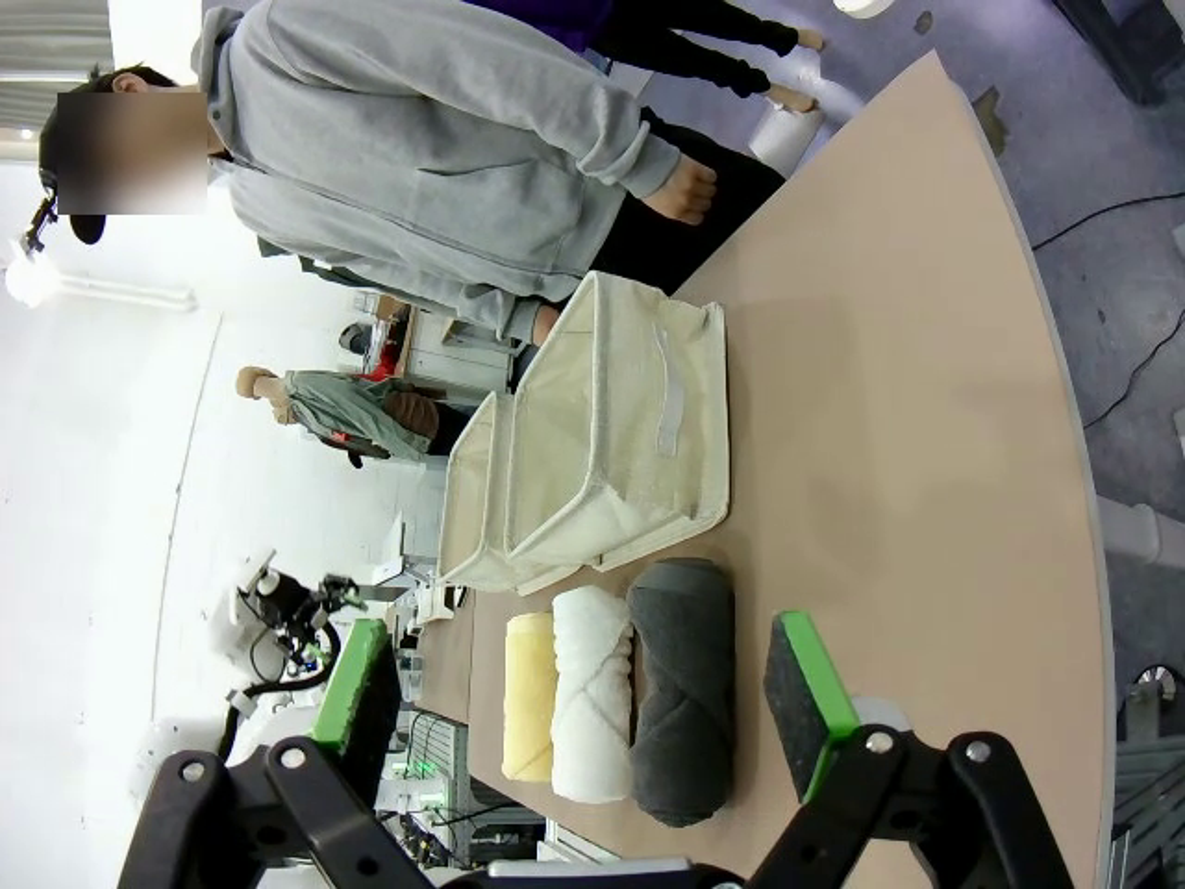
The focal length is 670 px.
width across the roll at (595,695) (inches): 2.9
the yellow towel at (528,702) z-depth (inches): 31.0
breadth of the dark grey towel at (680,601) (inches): 2.6
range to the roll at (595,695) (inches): 24.3
